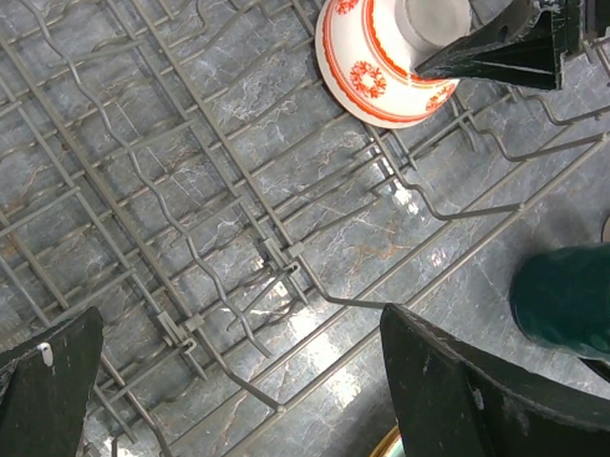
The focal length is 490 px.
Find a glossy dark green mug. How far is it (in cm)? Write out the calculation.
Location: (572, 294)
Endpoints: (573, 247), (573, 350)
Size in the image = 350 - 247 = 103 px
Real size ~ 7.6 cm
Depth = focal length * real size / size in the image = 490 * 7.6 / 103 = 36.2 cm
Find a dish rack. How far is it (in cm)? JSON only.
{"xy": [116, 135], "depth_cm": 30.5}
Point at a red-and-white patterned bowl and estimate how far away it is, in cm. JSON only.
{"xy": [367, 60], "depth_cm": 30.7}
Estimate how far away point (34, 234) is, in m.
0.291
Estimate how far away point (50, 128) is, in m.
0.297
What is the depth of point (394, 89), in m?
0.311
